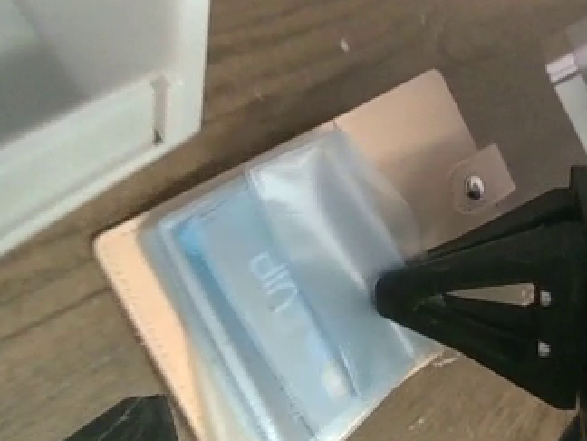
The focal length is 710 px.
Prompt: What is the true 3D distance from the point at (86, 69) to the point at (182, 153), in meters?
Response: approximately 0.044 meters

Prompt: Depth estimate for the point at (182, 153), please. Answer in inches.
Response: approximately 10.1 inches

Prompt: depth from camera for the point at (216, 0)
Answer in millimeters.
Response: approximately 278 millimeters

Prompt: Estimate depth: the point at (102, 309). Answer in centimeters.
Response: approximately 23.1 centimeters

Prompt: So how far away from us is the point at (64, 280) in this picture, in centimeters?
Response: approximately 22.6 centimeters

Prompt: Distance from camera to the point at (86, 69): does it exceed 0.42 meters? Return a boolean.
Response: false

